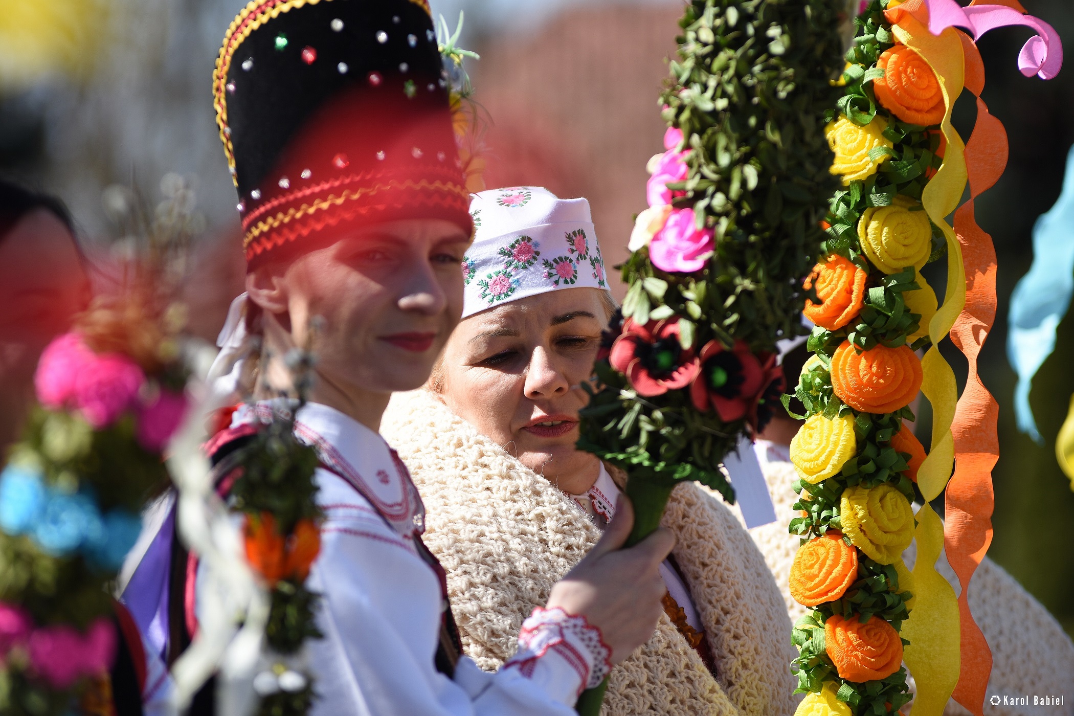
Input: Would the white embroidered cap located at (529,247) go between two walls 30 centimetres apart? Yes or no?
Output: Yes.
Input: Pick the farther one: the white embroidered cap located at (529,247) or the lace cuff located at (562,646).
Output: The white embroidered cap.
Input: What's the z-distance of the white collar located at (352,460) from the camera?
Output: 120.0 centimetres.
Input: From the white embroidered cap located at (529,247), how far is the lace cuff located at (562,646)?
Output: 68.3 centimetres.
